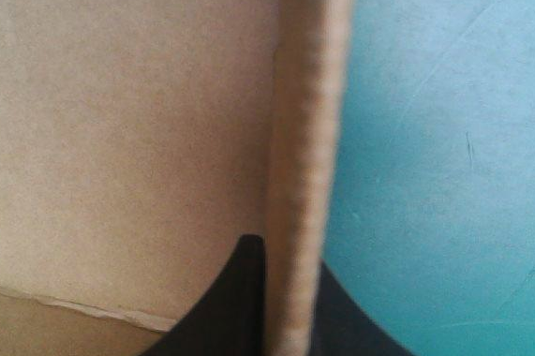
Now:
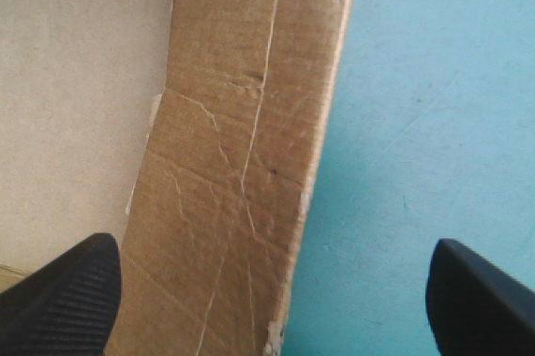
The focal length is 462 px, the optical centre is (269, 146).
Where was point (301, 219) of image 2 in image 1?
moved
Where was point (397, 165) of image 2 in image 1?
[456, 87]
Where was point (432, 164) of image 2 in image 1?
[510, 80]
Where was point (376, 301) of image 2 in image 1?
[432, 279]
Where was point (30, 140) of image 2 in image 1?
out of view
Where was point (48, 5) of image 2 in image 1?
out of view
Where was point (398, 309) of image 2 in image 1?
[464, 287]
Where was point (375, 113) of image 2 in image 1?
[416, 10]
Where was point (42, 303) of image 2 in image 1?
on the gripper
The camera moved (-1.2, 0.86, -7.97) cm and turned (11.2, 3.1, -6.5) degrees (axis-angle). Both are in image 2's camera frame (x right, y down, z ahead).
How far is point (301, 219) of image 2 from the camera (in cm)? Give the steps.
Match in image 1: it moved, so can't triangulate
Depth by eye ≈ 13.4 cm
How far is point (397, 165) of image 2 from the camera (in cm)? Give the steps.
Match in image 1: (456, 87)
Lens distortion: small
Corrected for the turn = (456, 87) rotated by (-11.2, -3.1, 6.5) degrees = (428, 197)
Disparity in y = 197 - 165 = 32 px
Pixels from centre = 197 - 146 = 51 px
Depth = (focal length · move down - pixels from centre · move ahead) / disparity = (462 · 0.86 - 51 · (-7.97)) / 32 = (397.32 - (-406.47)) / 32 = 803.79 / 32 = 25.1 cm
